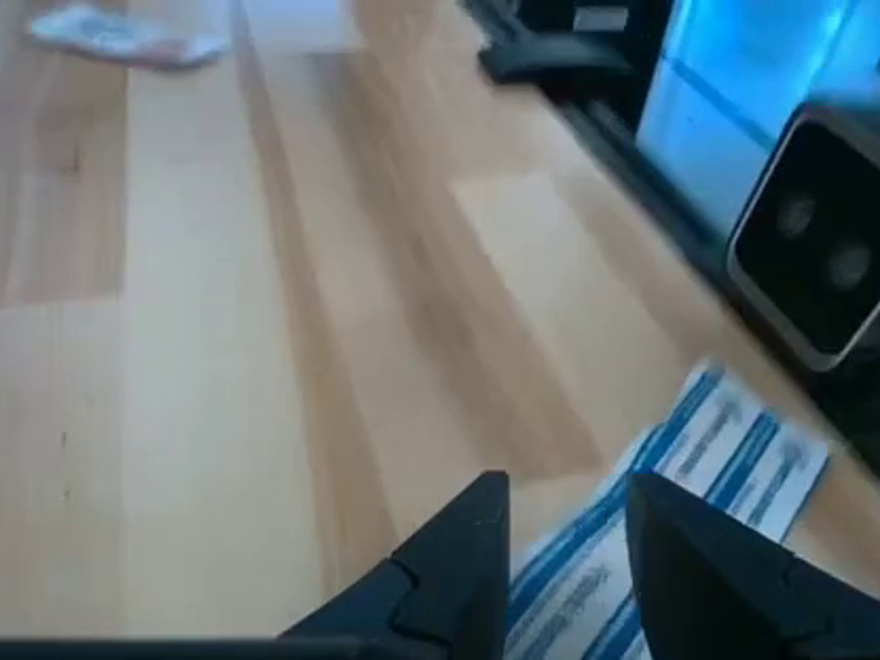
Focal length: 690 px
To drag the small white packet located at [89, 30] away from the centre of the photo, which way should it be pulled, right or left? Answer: Left
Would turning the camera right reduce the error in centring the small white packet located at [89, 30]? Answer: No
